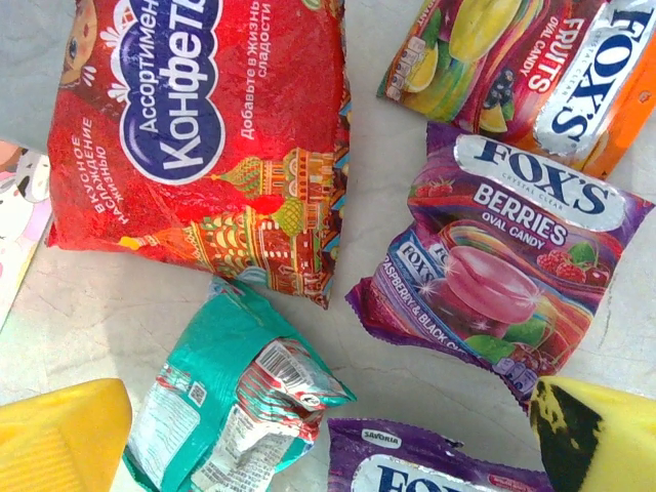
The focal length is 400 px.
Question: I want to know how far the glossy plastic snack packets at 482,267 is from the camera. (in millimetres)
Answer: It's 215 mm away.

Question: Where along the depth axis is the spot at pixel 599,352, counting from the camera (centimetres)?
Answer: It's about 23 cm away.

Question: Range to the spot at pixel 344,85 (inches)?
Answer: I'd say 10 in.

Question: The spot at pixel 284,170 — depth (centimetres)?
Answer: Depth: 24 cm.

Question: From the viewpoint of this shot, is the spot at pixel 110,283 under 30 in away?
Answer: Yes.

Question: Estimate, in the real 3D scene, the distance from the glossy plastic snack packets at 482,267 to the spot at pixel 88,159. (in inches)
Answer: It's about 10 in.

